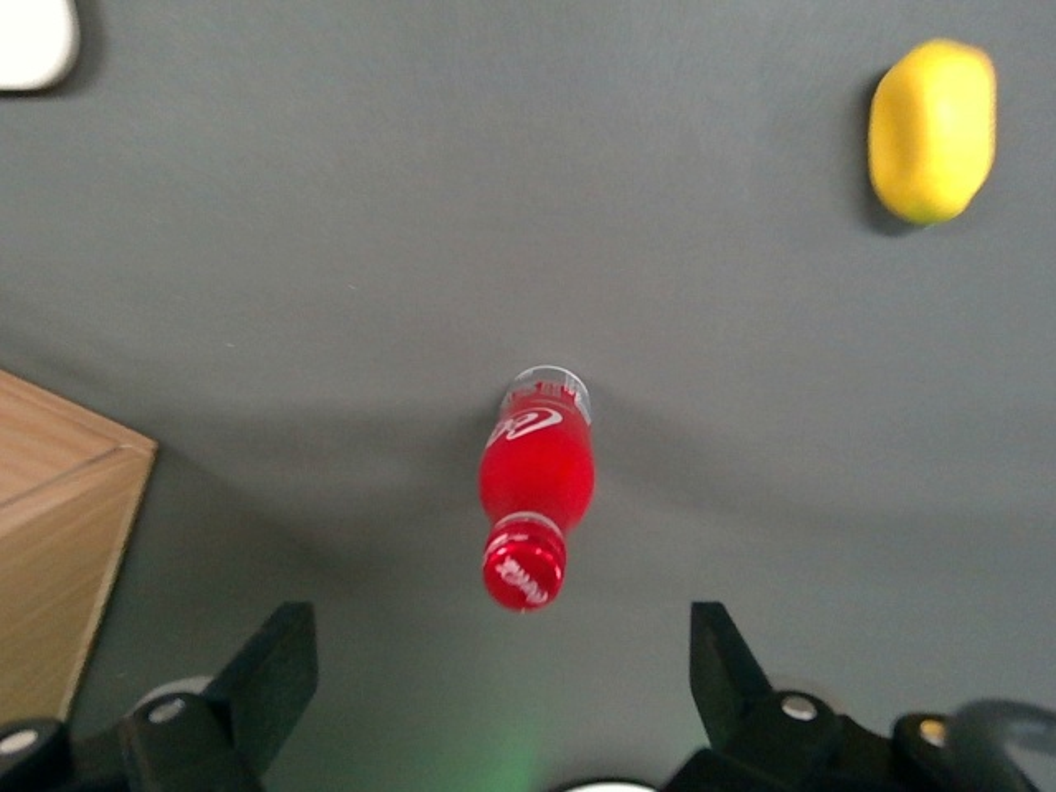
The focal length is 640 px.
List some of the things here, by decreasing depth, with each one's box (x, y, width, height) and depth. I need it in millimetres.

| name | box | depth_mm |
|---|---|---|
| wooden box | [0, 371, 155, 353] | 342 |
| yellow lemon | [868, 40, 129, 184] | 299 |
| red coca-cola bottle | [478, 366, 116, 244] | 248 |

